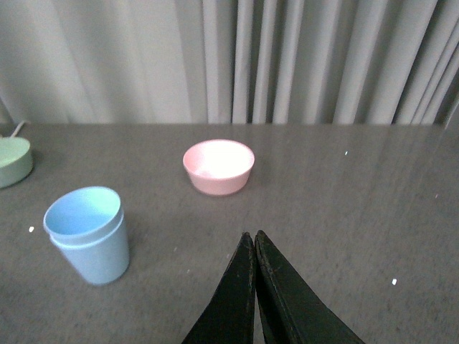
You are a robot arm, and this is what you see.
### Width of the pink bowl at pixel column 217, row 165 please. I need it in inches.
4.5in

